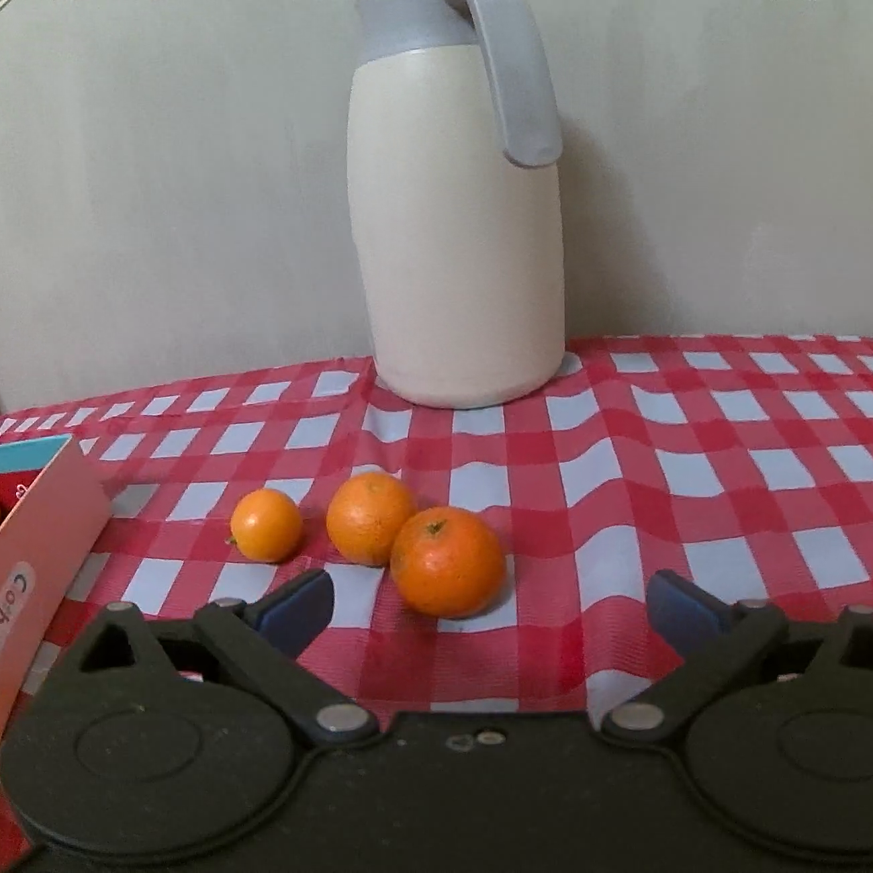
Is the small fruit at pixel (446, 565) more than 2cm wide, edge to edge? yes
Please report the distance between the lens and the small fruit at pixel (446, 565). 16.6cm
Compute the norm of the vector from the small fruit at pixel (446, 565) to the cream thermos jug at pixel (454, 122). 20.2cm
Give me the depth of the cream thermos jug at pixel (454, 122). 20.4cm
